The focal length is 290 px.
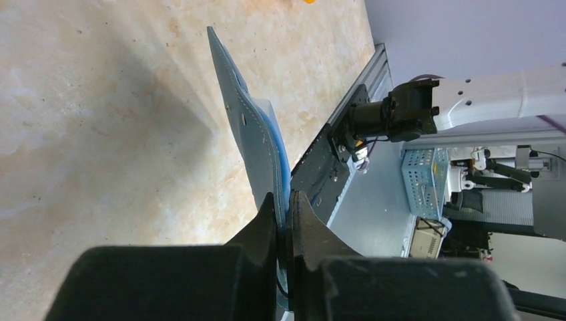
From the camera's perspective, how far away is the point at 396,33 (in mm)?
694

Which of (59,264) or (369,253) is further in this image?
(369,253)

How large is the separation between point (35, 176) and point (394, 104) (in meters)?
0.444

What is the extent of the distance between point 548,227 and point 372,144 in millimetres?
715

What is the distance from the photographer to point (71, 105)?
0.599 feet

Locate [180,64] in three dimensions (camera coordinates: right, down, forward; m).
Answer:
(-0.093, -0.083, 0.250)

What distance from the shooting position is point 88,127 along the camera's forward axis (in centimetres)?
19.0

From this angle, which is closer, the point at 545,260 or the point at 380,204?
the point at 380,204

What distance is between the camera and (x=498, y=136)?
2.613 ft

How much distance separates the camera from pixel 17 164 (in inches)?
6.35

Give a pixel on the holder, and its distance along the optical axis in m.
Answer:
[256, 141], 0.144 m

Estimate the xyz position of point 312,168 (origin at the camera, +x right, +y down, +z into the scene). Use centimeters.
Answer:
(3.7, 1.2, 42.7)

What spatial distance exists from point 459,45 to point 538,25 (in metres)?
0.135

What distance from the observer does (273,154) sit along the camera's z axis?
0.124m

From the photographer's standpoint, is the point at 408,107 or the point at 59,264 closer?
the point at 59,264

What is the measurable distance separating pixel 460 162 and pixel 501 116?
1.087m

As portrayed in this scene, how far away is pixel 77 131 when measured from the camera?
0.186 m

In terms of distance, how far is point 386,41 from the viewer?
2.357 ft
